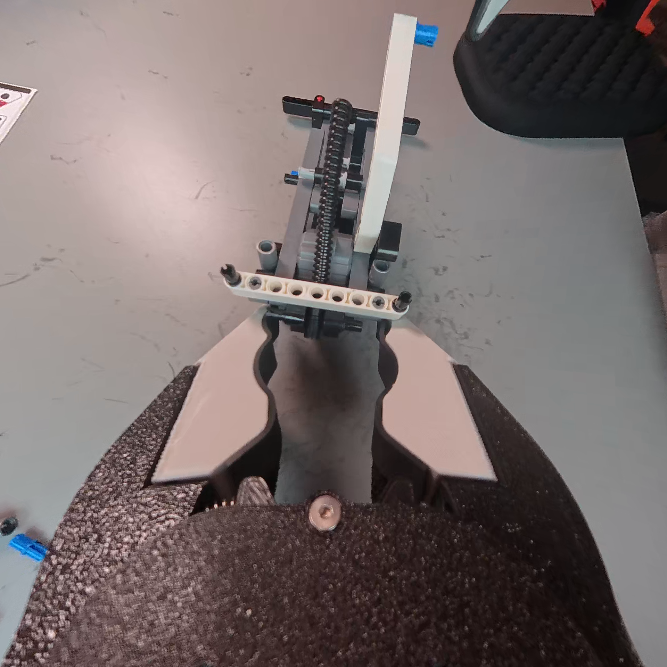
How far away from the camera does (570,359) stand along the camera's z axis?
0.570 ft

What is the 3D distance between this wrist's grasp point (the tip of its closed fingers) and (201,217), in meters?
0.112

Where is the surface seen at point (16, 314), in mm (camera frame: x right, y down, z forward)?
(-177, -11, 157)

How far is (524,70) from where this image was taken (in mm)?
224

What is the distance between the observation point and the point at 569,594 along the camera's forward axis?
0.149 ft

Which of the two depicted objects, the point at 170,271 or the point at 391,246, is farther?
the point at 170,271

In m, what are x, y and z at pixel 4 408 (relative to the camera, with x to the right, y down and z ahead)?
(-0.167, 0.038, 0.142)

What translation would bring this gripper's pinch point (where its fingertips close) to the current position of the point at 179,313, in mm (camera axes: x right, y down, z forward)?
(-91, 2, 12)

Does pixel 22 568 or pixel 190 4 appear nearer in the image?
pixel 22 568

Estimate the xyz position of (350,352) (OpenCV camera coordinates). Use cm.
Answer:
(1.0, 1.1, 16.5)

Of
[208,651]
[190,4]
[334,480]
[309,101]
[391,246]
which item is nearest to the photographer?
[208,651]

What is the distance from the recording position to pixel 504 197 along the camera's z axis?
0.209 meters

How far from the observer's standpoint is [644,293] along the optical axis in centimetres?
19.2

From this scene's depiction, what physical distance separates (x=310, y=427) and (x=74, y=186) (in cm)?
21.9

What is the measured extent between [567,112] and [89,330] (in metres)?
0.367

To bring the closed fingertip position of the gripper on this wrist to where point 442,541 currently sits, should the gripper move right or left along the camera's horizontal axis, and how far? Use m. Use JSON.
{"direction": "right", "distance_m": 0.019}

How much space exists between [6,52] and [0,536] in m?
0.334

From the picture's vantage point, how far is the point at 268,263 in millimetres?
118

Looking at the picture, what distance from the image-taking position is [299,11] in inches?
10.05

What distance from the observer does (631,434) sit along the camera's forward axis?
0.532 feet

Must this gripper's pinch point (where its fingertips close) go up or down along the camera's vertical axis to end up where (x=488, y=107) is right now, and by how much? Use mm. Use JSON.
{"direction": "up", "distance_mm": 164}

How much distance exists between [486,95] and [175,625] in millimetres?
325

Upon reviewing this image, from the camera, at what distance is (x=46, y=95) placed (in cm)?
20.4

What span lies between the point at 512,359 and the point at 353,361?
0.098m

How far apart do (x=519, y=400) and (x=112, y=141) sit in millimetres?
319

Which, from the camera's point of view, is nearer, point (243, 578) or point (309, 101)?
point (243, 578)

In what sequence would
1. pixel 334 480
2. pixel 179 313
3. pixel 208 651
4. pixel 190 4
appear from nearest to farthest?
pixel 208 651 → pixel 334 480 → pixel 179 313 → pixel 190 4
